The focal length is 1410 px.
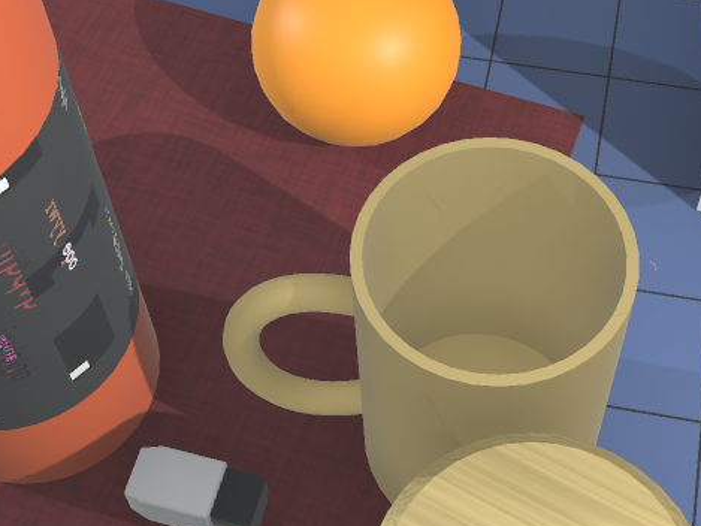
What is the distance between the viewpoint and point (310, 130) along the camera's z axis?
18.40 inches

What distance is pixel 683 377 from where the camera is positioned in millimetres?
444

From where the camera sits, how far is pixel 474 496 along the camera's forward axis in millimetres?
310

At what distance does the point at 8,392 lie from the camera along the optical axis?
0.381 m

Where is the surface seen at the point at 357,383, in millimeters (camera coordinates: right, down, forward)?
(2, 35, 413)

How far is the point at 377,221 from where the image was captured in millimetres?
359

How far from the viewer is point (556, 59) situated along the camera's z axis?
20.05 inches

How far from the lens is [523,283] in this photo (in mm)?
415

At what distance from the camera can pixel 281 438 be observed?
43.9 centimetres

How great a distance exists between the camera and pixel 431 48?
0.450 metres
